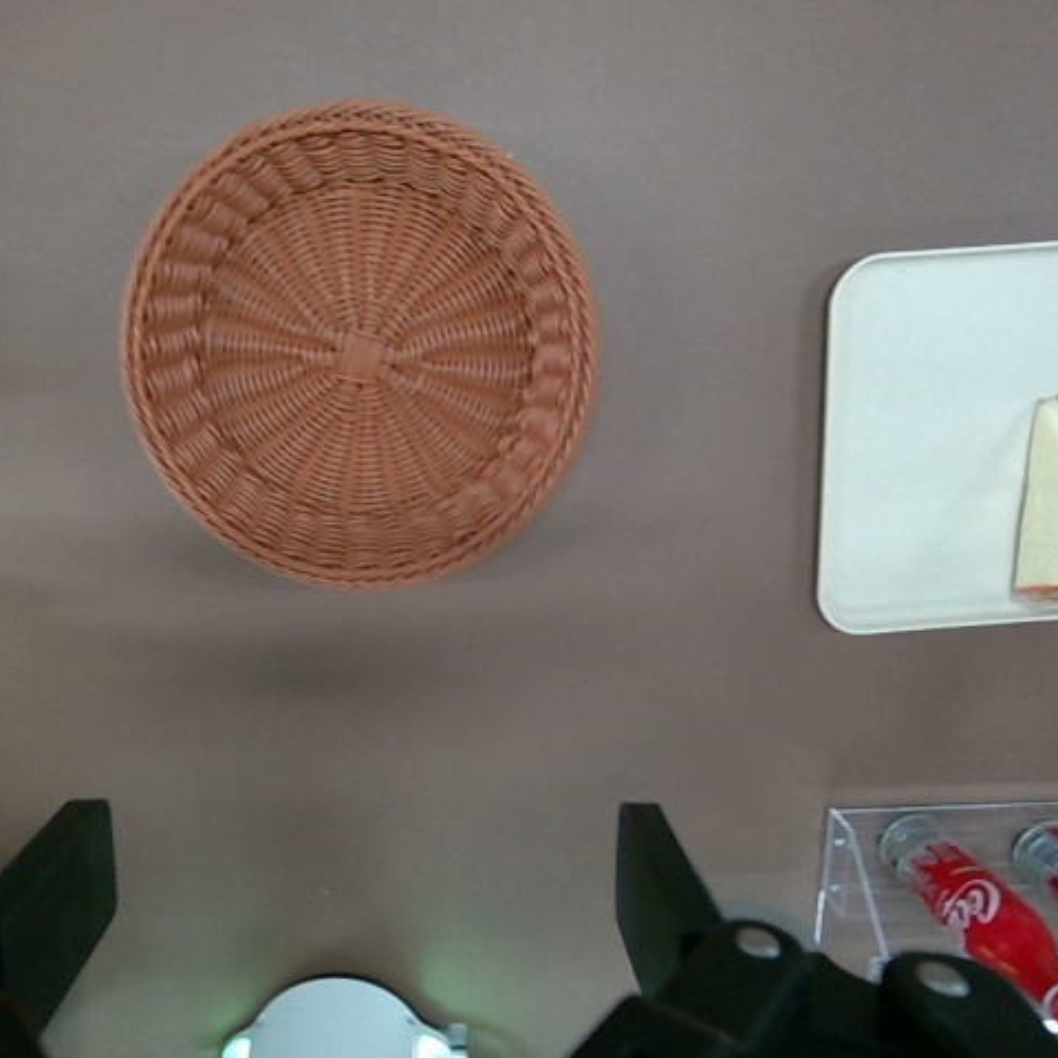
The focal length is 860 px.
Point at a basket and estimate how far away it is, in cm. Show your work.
Location: (358, 358)
Edge pixels: (360, 102), (360, 587)
Apparent size = 587 − 102 = 485 px
Real size ≈ 29.2 cm
Depth = focal length × real size / apparent size = 860 × 29.2 / 485 = 51.8 cm
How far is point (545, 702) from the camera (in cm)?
64.2
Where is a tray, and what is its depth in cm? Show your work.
Location: (946, 340)
Edge pixels: (976, 247), (976, 624)
Apparent size = 624 − 247 = 377 px
Real size ≈ 26.6 cm
Depth = focal length × real size / apparent size = 860 × 26.6 / 377 = 60.7 cm
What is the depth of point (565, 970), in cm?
70.2
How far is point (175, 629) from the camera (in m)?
0.625
